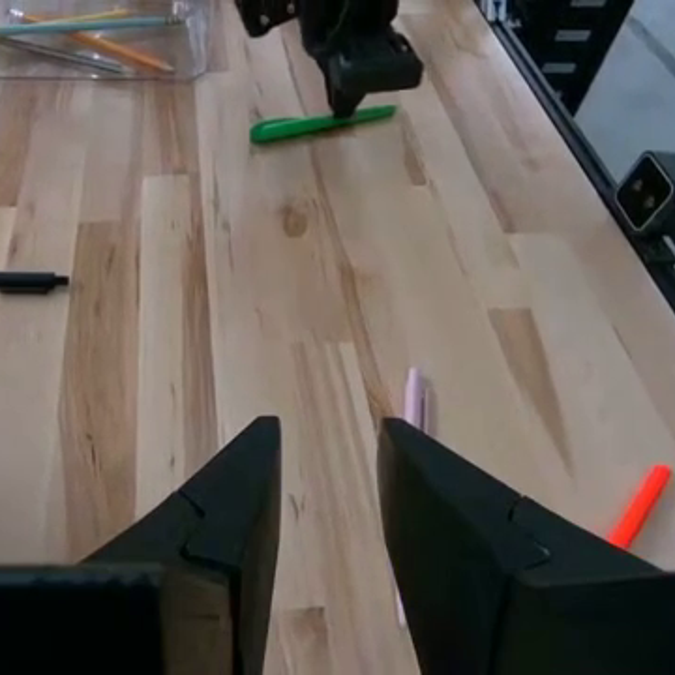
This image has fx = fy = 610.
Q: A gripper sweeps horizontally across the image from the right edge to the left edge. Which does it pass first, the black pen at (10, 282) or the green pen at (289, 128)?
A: The green pen
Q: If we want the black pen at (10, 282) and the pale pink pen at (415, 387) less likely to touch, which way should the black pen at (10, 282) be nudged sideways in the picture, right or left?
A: Left
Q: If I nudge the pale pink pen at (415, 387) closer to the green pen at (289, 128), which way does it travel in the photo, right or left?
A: Left
